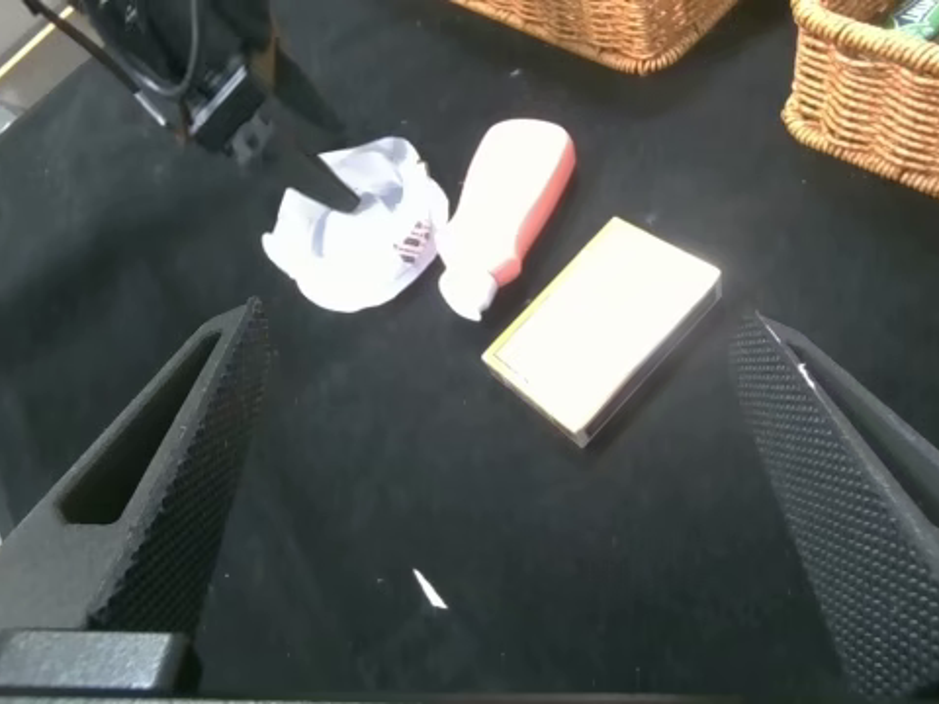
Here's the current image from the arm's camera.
Operator: If the arm reached for the image centre instead of the yellow card box at <632, 294>, which way would it be off from the yellow card box at <632, 294>, right or left?
A) right
B) left
Robot: B
Operator: To retreat from the yellow card box at <632, 294>, should a gripper at the image's centre head left or right in the picture?
A) right
B) left
Robot: B
